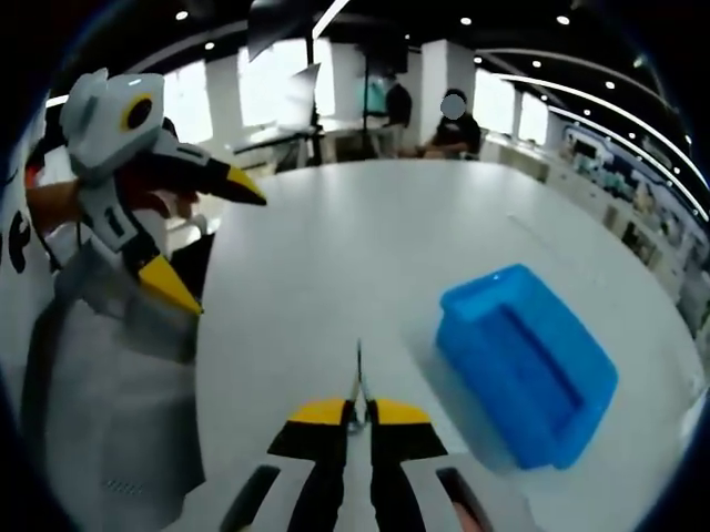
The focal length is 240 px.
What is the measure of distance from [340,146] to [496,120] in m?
3.485

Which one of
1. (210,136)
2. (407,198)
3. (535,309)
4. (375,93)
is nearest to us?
(535,309)

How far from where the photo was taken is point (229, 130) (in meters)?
2.645

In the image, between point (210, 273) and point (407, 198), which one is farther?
point (407, 198)

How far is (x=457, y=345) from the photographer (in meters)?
0.171

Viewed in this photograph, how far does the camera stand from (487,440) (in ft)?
0.431

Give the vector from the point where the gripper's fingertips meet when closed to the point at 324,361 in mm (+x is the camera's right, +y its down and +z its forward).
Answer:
(-33, 7, 67)

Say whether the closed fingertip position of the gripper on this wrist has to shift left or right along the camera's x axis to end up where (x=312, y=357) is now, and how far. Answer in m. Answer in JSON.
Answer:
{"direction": "left", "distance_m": 0.044}

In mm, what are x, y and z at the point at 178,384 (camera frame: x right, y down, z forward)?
(-183, 104, 171)

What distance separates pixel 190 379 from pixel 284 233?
0.253 metres

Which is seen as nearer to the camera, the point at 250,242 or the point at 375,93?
the point at 250,242

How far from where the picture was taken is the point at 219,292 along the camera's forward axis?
256mm

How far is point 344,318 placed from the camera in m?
0.227

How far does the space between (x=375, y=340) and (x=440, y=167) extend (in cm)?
66.1

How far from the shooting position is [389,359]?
193 millimetres

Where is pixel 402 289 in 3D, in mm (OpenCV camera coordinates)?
(49, 9, 256)

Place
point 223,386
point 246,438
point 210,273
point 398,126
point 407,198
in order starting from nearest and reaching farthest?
point 246,438 < point 223,386 < point 210,273 < point 407,198 < point 398,126

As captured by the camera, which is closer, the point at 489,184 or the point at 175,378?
the point at 175,378

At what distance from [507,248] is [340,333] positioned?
0.296 meters

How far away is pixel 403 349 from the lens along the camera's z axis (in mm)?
201

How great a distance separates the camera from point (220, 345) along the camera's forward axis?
19.9cm

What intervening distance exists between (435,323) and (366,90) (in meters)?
1.689

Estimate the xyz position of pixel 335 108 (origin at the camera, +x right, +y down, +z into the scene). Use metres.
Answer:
(-0.340, -2.651, 2.855)

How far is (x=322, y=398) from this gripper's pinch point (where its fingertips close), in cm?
6.1

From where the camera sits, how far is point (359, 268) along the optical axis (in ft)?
0.932

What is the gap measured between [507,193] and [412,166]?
298 mm

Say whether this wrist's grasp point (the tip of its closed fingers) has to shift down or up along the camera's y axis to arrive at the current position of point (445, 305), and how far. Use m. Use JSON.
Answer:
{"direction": "up", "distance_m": 0.044}
